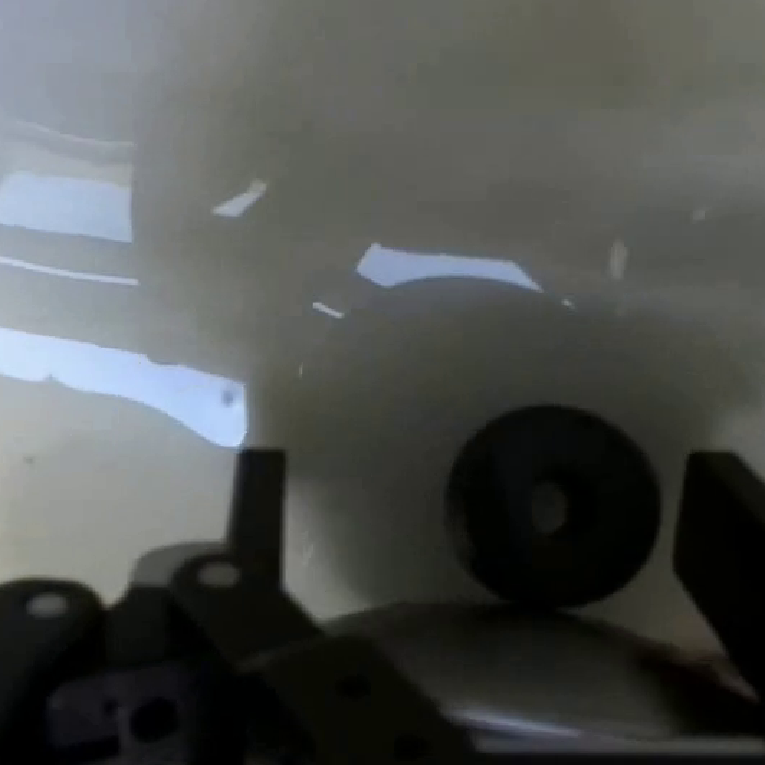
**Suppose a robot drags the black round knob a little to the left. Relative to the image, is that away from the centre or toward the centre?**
toward the centre

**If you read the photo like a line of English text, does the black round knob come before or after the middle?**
after

